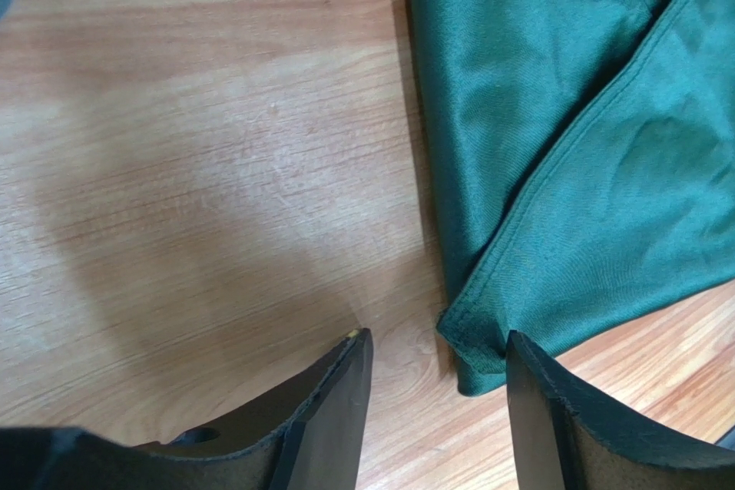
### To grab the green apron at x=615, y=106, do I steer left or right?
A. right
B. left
A

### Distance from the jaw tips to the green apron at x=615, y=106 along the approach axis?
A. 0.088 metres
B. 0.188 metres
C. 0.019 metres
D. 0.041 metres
A

